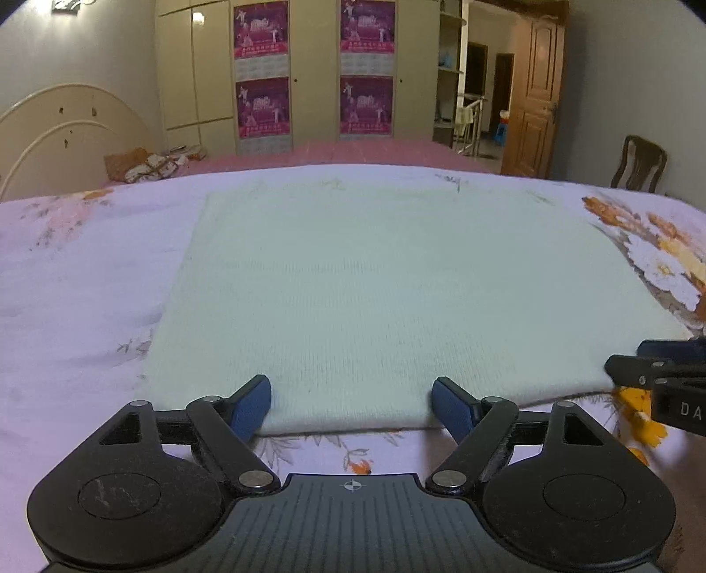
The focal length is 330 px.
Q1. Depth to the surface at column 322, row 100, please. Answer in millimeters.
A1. Around 2090 millimeters

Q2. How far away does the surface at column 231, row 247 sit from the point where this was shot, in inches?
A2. Around 8.3 inches

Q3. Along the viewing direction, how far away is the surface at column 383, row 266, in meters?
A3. Around 0.201 meters

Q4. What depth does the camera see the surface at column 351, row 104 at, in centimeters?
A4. Around 213.9 centimeters

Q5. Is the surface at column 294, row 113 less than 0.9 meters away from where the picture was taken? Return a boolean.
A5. False

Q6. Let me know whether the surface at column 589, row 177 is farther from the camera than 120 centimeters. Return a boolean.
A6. True

